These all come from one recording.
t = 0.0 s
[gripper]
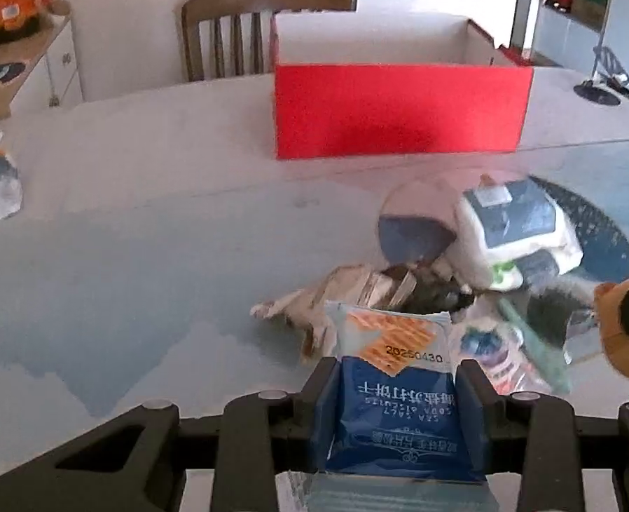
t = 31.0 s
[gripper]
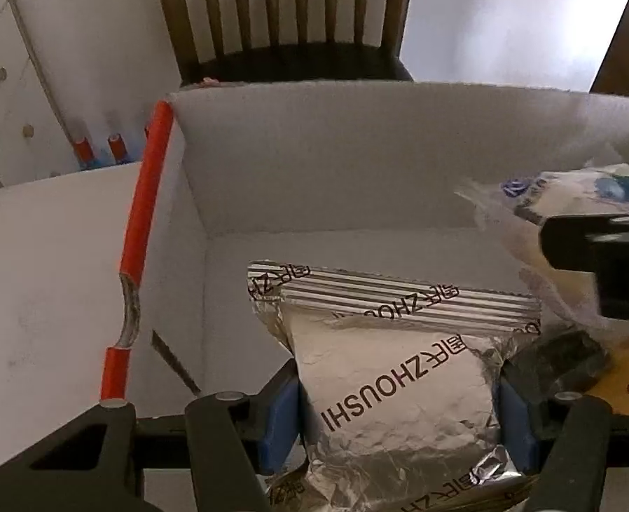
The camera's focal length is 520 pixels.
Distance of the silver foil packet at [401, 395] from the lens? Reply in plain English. 12.7 centimetres.
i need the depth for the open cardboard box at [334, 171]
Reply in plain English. Somewhere near 26.8 centimetres.
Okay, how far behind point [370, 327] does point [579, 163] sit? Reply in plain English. Point [579, 163] is 11.5 centimetres farther back.
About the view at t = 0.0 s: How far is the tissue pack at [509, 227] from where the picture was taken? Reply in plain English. I'd estimate 38.3 centimetres.
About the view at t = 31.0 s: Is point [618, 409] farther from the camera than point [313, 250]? no
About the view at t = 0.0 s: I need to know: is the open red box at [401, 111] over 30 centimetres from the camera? yes
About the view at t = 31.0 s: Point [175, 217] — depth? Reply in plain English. Around 24.0 centimetres.
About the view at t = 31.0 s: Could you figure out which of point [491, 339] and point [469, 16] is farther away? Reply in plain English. Point [469, 16].
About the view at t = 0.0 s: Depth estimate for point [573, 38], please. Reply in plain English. I'd say 265.4 centimetres.
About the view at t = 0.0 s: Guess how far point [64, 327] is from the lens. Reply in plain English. That's 37.3 centimetres.
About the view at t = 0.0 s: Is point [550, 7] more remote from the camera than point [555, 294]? yes
